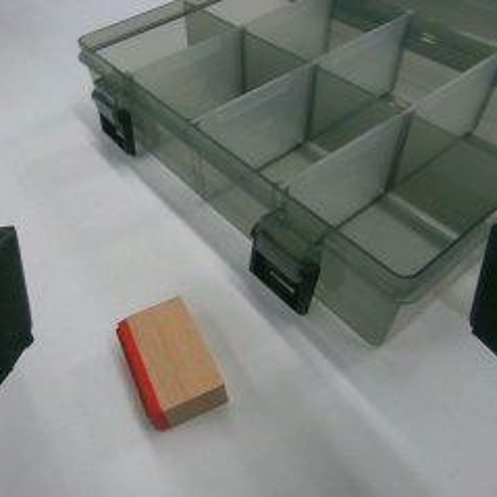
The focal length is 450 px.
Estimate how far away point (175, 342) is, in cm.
14.1
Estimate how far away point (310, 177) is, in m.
0.148
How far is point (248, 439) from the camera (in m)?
0.135
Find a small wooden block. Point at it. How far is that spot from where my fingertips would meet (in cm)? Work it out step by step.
Where the fingertips would meet: pixel (253, 275), depth ≈ 11.2 cm
Small wooden block: pixel (177, 377), depth ≈ 13.3 cm
Forward = object depth - fingertip depth = 13.3 - 11.2 = 2.1 cm
Right of the fingertips ≈ -2.1 cm
Down from the fingertips ≈ 3.1 cm
Distance = sqrt(forward^2 + right^2 + down^2) = sqrt(2.1^2 + (-2.1)^2 + 3.1^2) = 4.3 cm
